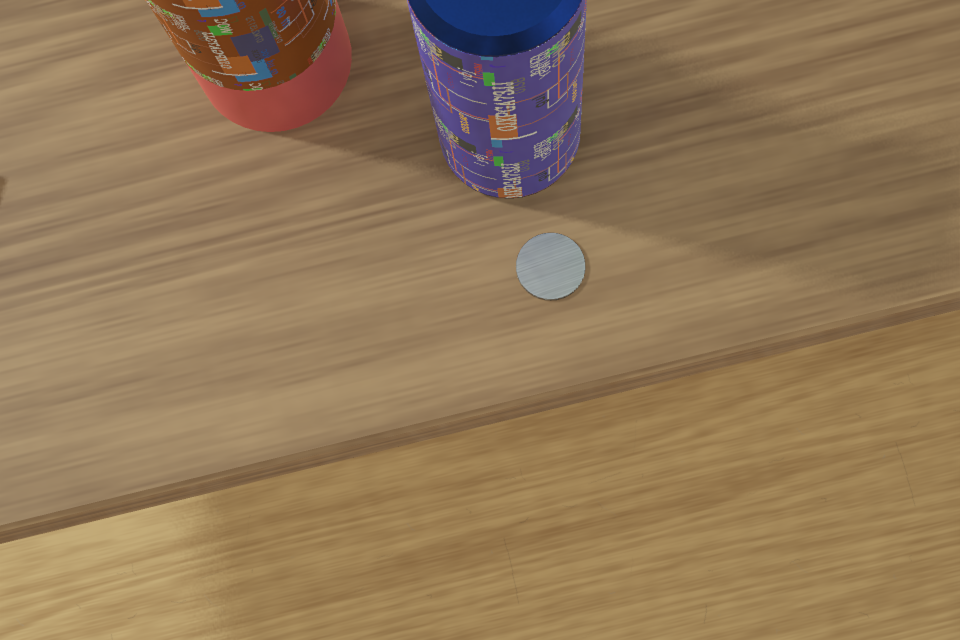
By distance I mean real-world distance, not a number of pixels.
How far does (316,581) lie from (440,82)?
31.46 inches

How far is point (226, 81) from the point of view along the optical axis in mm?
476

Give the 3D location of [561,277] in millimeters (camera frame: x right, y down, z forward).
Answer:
(30, -16, 499)

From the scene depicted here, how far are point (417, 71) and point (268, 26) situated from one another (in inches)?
3.67

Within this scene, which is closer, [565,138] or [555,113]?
[555,113]

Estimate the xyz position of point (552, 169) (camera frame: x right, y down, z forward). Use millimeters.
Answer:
(26, -54, 489)

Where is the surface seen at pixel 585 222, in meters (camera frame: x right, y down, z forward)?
(0.039, -0.036, 0.505)

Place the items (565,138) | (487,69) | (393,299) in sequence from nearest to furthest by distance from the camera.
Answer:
(487,69) → (565,138) → (393,299)

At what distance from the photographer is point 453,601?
114.1cm

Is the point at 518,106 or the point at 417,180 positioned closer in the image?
the point at 518,106

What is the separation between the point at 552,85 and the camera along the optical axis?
16.39 inches

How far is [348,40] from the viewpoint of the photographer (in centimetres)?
52.0

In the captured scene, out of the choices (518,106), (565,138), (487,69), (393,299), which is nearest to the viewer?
(487,69)

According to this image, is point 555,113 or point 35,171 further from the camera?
point 35,171

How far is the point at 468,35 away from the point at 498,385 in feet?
0.502

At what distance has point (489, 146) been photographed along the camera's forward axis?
1.488ft

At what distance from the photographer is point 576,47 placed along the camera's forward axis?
16.13 inches

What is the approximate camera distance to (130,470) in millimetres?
493

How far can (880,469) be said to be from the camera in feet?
3.765

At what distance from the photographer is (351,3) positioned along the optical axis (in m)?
0.531

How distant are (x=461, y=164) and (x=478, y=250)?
36 millimetres

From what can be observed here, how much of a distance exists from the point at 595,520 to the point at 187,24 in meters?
0.788

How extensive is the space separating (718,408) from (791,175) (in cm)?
68.0
